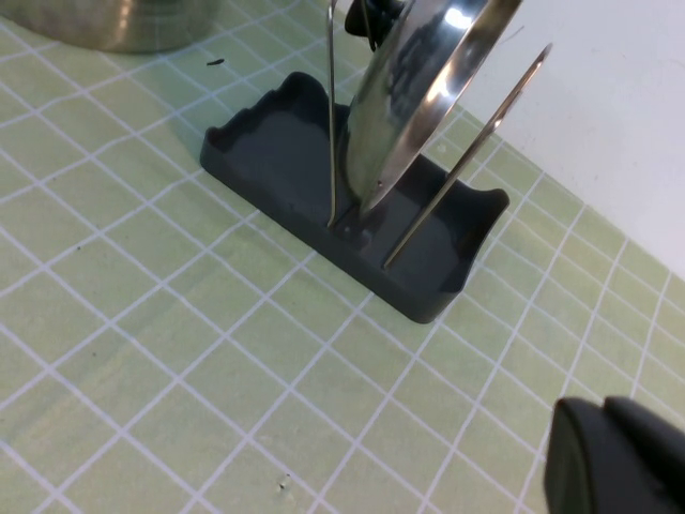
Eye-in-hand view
In this image, the depth of the rack at x=277, y=160 is roughly 48.4cm.
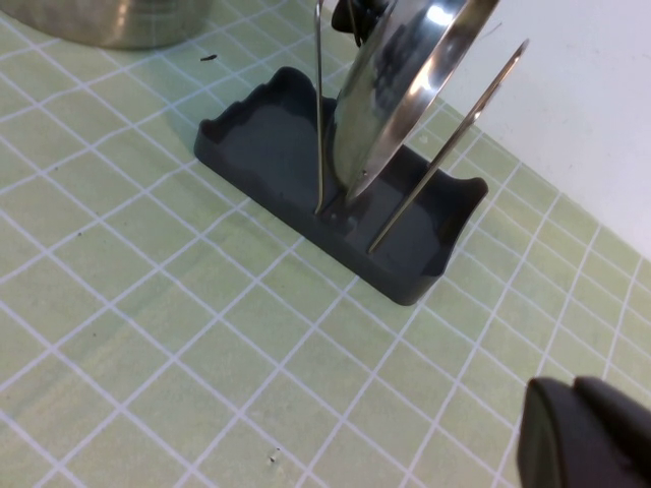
In this image, the depth of the rack at x=286, y=142 is roughly 49.8cm.
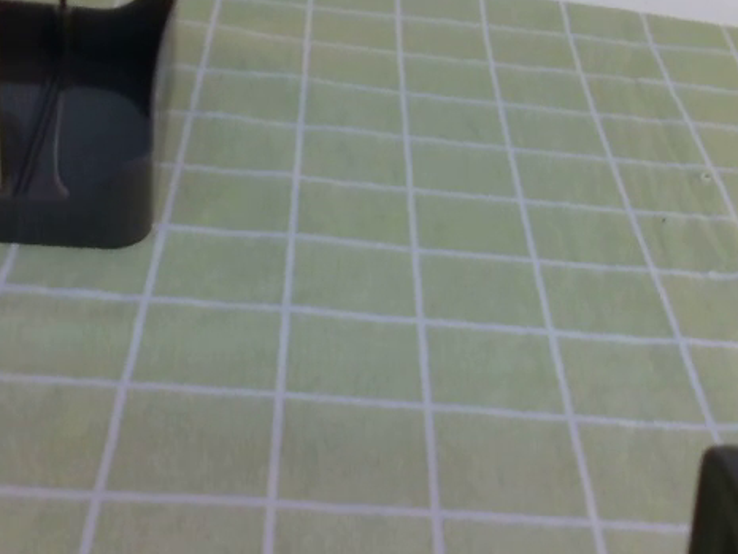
In this image, the depth of the tray wall at x=119, y=94 is roughly 42.9cm.
